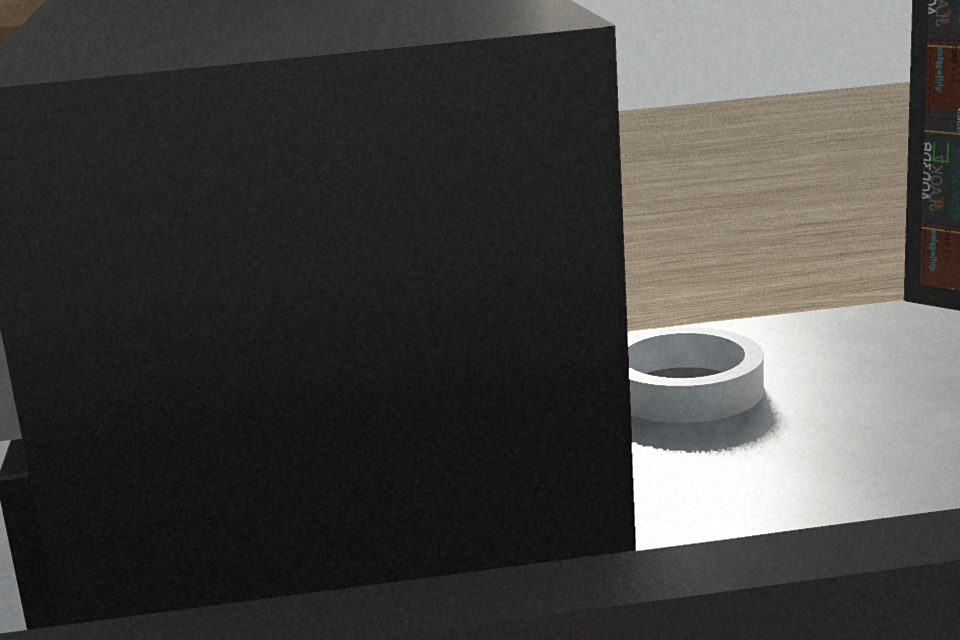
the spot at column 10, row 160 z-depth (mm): 364
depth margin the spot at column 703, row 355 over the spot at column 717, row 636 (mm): 658
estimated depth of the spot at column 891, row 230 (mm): 3837
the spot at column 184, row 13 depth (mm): 466
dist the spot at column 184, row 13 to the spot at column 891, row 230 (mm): 3573
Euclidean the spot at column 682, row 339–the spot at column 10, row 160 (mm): 632
